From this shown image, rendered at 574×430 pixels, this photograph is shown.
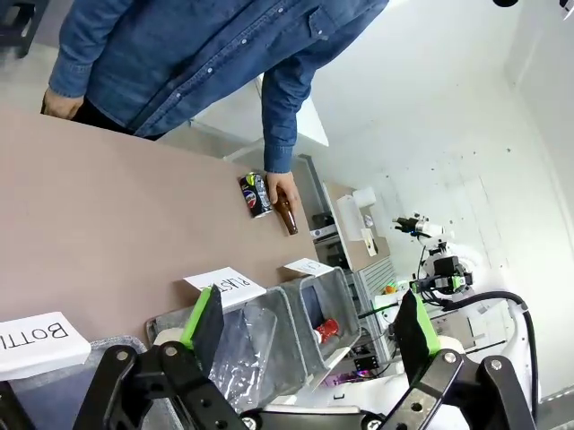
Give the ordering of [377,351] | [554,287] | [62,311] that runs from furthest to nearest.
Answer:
[554,287], [377,351], [62,311]

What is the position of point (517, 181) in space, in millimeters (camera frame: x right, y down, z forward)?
(2333, -390, 2707)

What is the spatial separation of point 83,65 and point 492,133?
3.51 metres

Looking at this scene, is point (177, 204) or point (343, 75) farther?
point (343, 75)

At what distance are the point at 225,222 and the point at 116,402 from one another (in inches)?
26.36

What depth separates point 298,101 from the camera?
782mm

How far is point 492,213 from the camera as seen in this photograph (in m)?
2.84

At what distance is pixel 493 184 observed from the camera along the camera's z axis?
111.65 inches

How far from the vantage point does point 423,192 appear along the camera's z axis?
3193 millimetres

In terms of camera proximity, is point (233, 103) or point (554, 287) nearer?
point (233, 103)

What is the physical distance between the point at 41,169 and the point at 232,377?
494mm

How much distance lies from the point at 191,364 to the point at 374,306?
2014 millimetres

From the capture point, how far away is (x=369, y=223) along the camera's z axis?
2403 millimetres

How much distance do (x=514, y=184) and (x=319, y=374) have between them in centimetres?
310.1

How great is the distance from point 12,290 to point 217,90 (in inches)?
20.07

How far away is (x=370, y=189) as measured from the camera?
2359 millimetres

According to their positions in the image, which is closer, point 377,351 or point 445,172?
point 377,351

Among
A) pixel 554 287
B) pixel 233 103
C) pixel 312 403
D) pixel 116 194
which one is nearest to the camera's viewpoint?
pixel 116 194

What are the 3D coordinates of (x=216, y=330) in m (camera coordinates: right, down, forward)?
(-0.029, 0.045, 0.127)

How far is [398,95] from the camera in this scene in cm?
303.8

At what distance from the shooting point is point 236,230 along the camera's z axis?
75.8cm

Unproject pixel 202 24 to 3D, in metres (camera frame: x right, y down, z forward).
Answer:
(-0.135, -0.310, 0.440)

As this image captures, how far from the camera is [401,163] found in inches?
130.21
